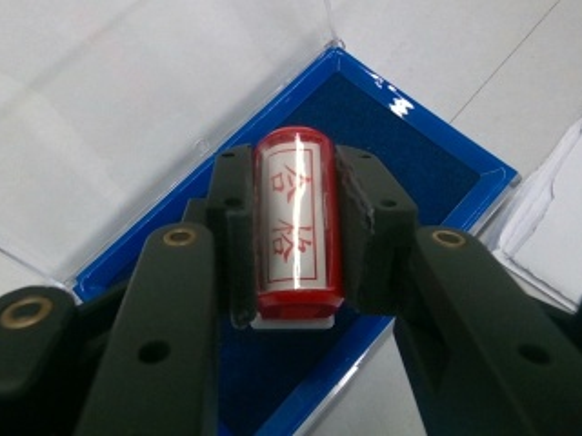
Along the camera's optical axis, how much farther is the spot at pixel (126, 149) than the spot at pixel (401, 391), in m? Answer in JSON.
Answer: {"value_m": 0.030}
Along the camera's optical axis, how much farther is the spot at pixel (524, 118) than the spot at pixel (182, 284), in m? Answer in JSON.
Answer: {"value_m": 0.099}
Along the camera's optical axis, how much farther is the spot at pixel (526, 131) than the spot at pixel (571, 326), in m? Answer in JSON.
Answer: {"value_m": 0.094}
